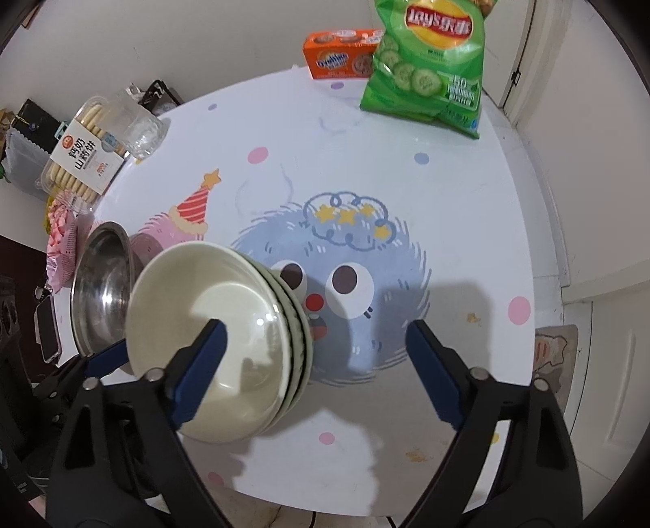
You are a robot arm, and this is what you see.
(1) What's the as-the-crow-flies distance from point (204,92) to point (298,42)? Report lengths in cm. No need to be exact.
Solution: Somewhere around 49 cm.
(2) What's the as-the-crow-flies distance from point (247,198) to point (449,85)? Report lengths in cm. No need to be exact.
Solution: Somewhere around 23 cm.
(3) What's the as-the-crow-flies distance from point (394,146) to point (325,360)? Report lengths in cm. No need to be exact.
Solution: Somewhere around 21 cm.
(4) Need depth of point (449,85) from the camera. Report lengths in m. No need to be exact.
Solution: Somewhere near 0.16 m.
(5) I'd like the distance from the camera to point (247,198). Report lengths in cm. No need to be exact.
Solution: Estimated at 24 cm.
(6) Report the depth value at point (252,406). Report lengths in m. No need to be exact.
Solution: Maybe 0.14 m.
